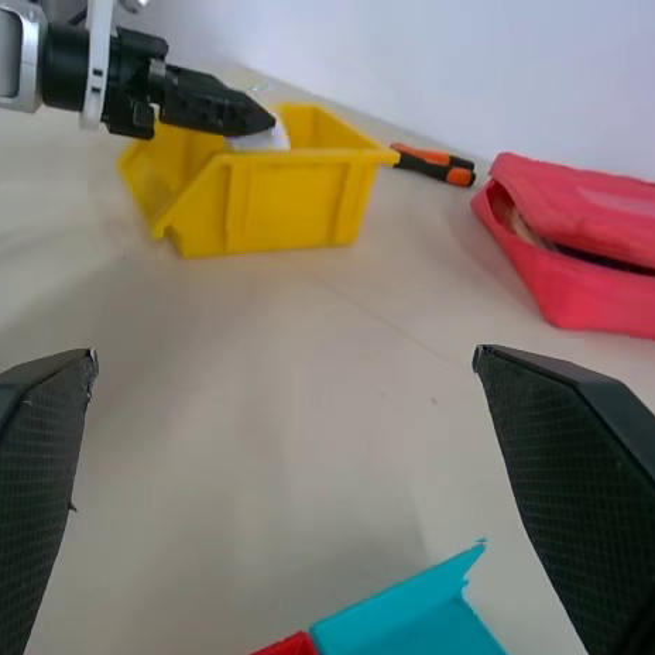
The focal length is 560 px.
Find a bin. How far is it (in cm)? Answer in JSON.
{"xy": [219, 201], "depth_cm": 38.6}
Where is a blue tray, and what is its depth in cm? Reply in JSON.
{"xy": [417, 628], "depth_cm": 19.5}
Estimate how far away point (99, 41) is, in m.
0.31
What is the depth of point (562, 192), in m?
0.49
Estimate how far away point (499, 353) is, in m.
0.10
